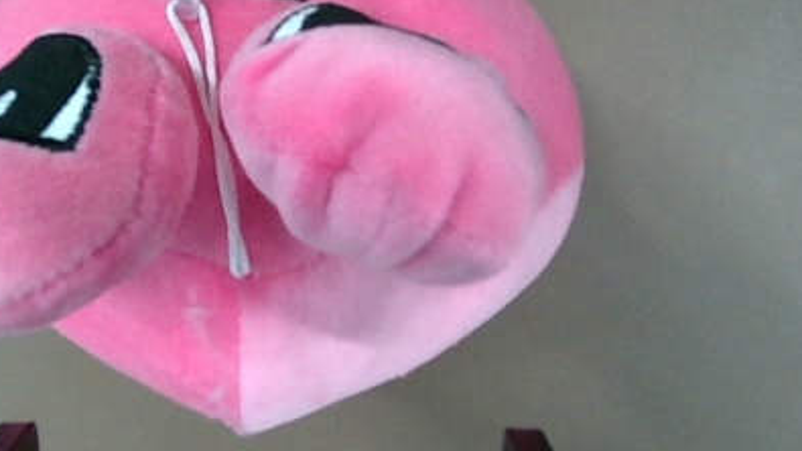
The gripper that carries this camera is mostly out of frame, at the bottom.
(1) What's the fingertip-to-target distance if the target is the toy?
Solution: 7.4cm
